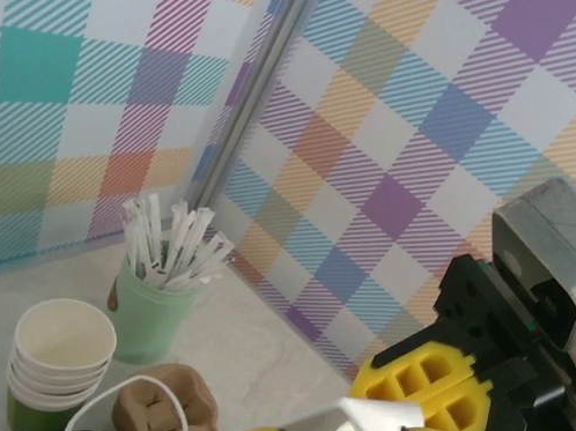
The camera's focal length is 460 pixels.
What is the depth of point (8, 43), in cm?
47.4
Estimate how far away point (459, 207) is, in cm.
75.4
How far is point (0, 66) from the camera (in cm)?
48.3
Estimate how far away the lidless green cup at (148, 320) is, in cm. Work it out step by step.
True size: about 9.7 cm
Edges: (108, 305), (177, 331)
Size in the image = sqrt((177 - 108)^2 + (331 - 305)^2) = 74 px
Depth = focal length * true size / size in the image = 460 * 9.7 / 74 = 60.3 cm
